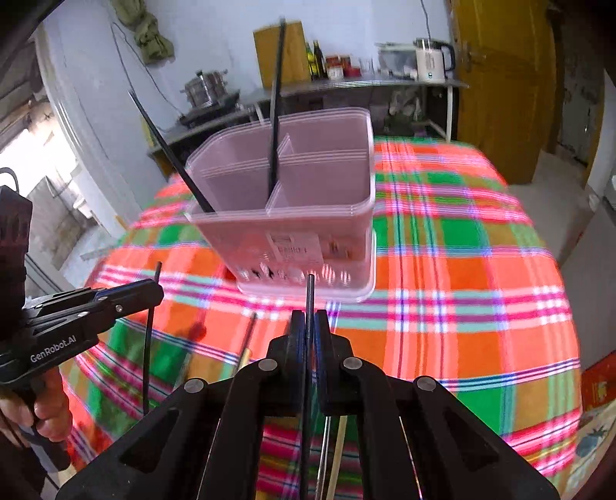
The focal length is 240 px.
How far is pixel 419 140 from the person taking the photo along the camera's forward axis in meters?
0.415

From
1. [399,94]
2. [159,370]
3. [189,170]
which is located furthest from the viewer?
[399,94]

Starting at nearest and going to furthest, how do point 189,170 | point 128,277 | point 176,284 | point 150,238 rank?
point 189,170
point 176,284
point 128,277
point 150,238

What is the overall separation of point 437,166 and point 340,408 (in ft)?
1.254

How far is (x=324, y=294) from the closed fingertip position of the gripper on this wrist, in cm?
9.4

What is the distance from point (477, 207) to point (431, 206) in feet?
0.222

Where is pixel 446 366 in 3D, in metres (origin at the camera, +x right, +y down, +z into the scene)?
(0.114, 0.089, 0.154)

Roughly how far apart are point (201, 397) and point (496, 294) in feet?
0.811

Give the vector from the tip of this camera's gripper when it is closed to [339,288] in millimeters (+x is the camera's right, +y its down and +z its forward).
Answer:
(30, -9, 86)

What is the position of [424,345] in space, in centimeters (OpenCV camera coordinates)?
(10.0, 7.3, 17.2)

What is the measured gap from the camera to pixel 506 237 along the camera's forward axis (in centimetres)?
20.5

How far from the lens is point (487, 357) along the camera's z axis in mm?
144

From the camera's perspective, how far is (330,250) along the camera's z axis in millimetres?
172

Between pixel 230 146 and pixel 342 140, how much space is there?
110 millimetres

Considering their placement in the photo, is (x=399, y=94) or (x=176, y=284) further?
(x=399, y=94)

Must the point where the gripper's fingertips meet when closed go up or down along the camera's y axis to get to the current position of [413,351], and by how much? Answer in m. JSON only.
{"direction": "down", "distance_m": 0.041}

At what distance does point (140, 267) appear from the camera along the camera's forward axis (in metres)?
0.321

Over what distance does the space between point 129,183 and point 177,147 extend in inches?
16.50

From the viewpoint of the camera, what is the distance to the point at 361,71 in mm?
1093

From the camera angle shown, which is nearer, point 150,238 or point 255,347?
point 255,347

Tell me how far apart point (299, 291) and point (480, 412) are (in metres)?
0.204

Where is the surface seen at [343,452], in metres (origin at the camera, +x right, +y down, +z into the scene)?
(0.028, 0.147, 0.133)

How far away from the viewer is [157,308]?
25.9 centimetres

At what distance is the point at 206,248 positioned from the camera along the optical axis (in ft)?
1.000

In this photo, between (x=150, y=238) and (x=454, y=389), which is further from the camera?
(x=150, y=238)

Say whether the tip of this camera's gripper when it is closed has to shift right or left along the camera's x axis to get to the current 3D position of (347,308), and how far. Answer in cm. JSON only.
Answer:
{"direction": "right", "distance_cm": 3.7}

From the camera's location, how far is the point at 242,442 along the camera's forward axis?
1.76 inches
